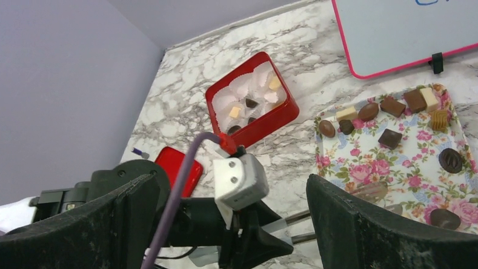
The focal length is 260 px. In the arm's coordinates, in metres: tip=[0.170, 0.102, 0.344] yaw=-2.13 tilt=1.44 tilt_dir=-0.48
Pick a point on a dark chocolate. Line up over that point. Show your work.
Dark chocolate: at (449, 157)
Going straight down, the gripper lands at: (354, 256)
Error right in the image ≈ 0.157 m
Error up in the image ≈ 0.113 m
Image right, in the arm's axes = (cos(yaw), sin(yaw)) = (cos(-2.13), sin(-2.13)) = (-0.531, -0.848)
Image up, in the arm's axes = (-sin(yaw), cos(yaw)) = (0.848, -0.531)
Move = error right × image right + error up × image up = 0.157 × (-0.531, -0.848) + 0.113 × (0.848, -0.531) = (0.012, -0.193) m
Target = tip + move = (0.170, 0.102) + (0.012, -0.193) = (0.182, -0.091) m
Length of the move = √(0.012² + (-0.193)²) = 0.193 m
Lined up already (within 0.02 m)? 0.193 ≥ 0.02, so no
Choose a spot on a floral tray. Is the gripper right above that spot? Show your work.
Floral tray: at (357, 163)
Going straight down, the gripper lands at: (354, 256)
Error right in the image ≈ 0.037 m
Error up in the image ≈ 0.145 m
Image right, in the arm's axes = (cos(yaw), sin(yaw)) = (cos(-2.13), sin(-2.13)) = (-0.531, -0.848)
Image up, in the arm's axes = (-sin(yaw), cos(yaw)) = (0.848, -0.531)
Move = error right × image right + error up × image up = 0.037 × (-0.531, -0.848) + 0.145 × (0.848, -0.531) = (0.103, -0.108) m
Target = tip + move = (0.170, 0.102) + (0.103, -0.108) = (0.273, -0.006) m
Length of the move = √(0.103² + (-0.108)²) = 0.149 m
Lined up (within 0.02 m)? 0.149 ≥ 0.02, so no
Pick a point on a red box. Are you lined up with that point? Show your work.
Red box: at (284, 113)
Going straight down, the gripper lands at: (354, 256)
Error right in the image ≈ -0.070 m
Error up in the image ≈ 0.276 m
Image right, in the arm's axes = (cos(yaw), sin(yaw)) = (cos(-2.13), sin(-2.13)) = (-0.531, -0.848)
Image up, in the arm's axes = (-sin(yaw), cos(yaw)) = (0.848, -0.531)
Move = error right × image right + error up × image up = -0.070 × (-0.531, -0.848) + 0.276 × (0.848, -0.531) = (0.271, -0.087) m
Target = tip + move = (0.170, 0.102) + (0.271, -0.087) = (0.441, 0.015) m
Length of the move = √(0.271² + (-0.087)²) = 0.285 m
Lined up (within 0.02 m)? 0.285 ≥ 0.02, so no
